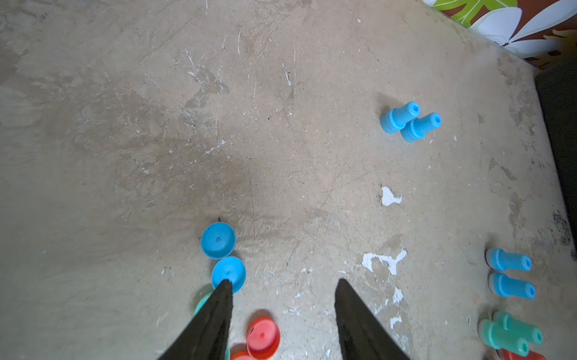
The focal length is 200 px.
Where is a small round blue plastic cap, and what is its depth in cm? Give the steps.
Location: (219, 236)
Edges: (201, 240), (236, 240)
Apparent size = 236 - 201 = 35 px
Actual size: about 2.6 cm
Depth = focal length * actual size / apparent size = 200 * 2.6 / 35 = 14.9 cm
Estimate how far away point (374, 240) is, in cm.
21.7
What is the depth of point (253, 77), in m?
0.206
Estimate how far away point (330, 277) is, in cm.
19.2
